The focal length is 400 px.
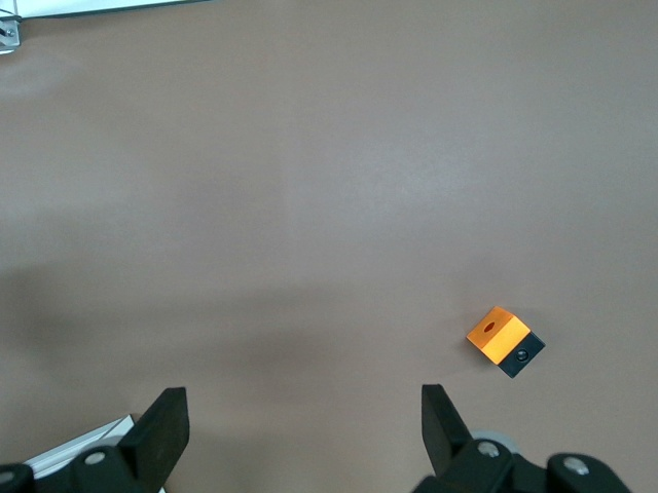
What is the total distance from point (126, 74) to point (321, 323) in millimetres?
519

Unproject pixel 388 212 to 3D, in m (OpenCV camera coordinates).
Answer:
(0.091, -0.058, 0.643)

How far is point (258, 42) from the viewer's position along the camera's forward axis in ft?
2.086

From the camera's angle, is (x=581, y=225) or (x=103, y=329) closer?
(x=581, y=225)

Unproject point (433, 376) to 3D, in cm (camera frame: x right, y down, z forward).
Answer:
(16.8, 21.3, 65.6)

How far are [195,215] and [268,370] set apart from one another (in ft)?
0.939

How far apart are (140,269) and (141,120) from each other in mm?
247

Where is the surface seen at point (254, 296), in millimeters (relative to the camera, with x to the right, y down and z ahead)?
(-128, 80, 661)

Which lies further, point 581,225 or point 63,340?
point 63,340

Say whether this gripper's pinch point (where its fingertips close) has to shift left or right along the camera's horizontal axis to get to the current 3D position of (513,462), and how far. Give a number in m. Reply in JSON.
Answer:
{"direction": "right", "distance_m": 0.057}

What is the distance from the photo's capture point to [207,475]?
0.682 meters

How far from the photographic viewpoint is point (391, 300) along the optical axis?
652 mm

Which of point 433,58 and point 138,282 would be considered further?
point 138,282

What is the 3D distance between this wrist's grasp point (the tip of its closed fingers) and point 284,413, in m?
0.557

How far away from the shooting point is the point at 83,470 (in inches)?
3.89

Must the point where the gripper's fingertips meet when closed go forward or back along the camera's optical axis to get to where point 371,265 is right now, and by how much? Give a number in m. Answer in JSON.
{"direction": "forward", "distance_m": 0.486}

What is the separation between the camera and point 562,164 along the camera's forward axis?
62.7cm

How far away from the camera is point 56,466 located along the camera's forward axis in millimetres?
628

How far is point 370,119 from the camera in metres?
0.635

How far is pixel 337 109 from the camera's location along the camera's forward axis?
63.6 centimetres

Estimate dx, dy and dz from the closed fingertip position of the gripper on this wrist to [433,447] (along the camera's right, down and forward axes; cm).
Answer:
(4.5, 0.7, -3.2)

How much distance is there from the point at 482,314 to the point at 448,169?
0.241 metres

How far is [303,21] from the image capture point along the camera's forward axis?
0.631 metres

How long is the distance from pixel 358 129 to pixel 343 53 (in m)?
0.123

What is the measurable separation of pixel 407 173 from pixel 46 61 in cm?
62.3
